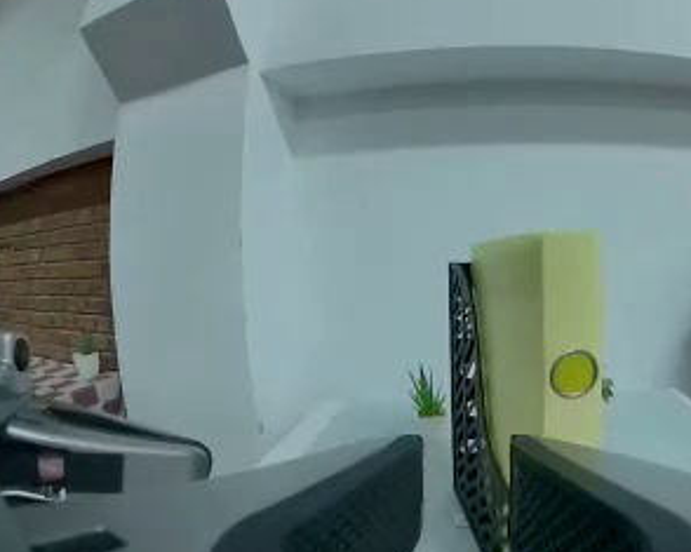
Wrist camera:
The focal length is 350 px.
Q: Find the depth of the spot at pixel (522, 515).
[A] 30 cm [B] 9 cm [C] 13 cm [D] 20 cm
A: [B]
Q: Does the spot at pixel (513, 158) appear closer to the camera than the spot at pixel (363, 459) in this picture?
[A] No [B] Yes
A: [A]
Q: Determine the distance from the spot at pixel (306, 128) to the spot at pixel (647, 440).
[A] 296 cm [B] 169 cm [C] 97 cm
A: [C]
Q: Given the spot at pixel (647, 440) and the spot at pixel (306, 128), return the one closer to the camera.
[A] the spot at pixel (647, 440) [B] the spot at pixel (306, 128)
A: [A]
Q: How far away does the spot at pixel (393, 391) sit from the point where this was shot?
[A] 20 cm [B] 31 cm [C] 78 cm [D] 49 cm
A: [C]
